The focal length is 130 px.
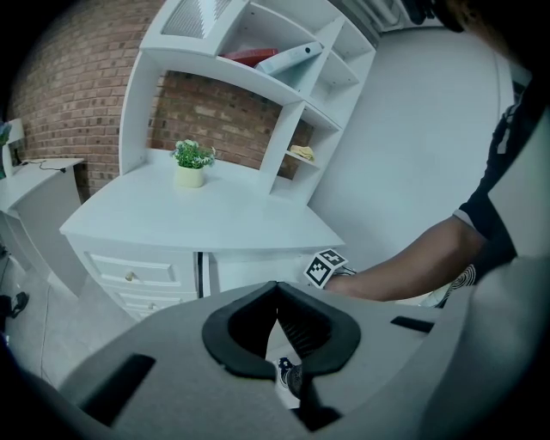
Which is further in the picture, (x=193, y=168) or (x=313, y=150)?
(x=313, y=150)

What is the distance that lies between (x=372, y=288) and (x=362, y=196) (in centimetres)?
77.2

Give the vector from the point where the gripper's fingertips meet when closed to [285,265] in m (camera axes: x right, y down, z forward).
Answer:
(0.036, 0.142, 0.405)

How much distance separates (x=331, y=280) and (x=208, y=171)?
2.561 ft

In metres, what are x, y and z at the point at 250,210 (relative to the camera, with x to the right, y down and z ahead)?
(-0.097, -0.027, 0.504)

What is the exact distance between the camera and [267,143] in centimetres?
81.1

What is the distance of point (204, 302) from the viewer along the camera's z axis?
0.068 m

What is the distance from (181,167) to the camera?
1.409 feet

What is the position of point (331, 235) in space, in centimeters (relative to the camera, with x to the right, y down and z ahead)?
(27.5, 8.9, 60.2)

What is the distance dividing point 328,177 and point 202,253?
1.108 m

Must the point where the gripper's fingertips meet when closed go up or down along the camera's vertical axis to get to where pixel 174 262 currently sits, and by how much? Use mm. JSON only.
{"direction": "down", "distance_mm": 62}

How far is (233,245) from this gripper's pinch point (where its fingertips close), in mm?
249

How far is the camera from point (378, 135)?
678 millimetres

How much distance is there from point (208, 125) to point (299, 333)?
0.921 meters

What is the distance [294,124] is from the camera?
52.1cm

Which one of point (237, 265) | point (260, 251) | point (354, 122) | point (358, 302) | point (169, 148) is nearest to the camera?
point (358, 302)

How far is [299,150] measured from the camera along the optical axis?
0.649 meters

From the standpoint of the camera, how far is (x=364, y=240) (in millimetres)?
764

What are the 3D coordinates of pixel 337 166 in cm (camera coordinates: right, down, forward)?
(52.7, -43.8, 99.5)

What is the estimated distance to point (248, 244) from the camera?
0.354m

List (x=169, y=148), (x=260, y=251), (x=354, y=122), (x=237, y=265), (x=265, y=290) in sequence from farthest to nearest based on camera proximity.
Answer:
(x=354, y=122) > (x=169, y=148) > (x=237, y=265) > (x=260, y=251) > (x=265, y=290)

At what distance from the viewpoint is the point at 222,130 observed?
0.663m

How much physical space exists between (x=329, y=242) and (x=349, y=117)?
711mm

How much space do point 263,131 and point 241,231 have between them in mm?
710

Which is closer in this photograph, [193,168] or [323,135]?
[193,168]

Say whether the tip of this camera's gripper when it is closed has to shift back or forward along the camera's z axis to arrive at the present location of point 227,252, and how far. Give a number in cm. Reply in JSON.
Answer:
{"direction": "forward", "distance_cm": 20.7}

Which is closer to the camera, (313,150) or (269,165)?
(269,165)
